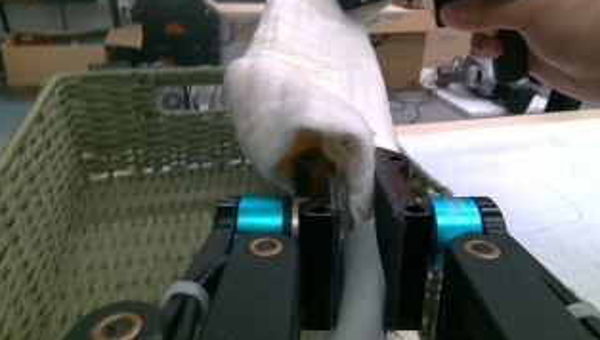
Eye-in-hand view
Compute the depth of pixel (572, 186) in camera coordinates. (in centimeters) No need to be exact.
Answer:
49
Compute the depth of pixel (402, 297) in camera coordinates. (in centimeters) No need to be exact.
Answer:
9
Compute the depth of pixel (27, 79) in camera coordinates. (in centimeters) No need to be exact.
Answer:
226
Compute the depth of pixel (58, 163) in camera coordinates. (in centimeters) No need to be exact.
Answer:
35
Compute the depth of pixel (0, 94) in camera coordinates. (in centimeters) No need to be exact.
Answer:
239
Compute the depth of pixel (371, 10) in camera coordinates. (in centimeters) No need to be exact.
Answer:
29
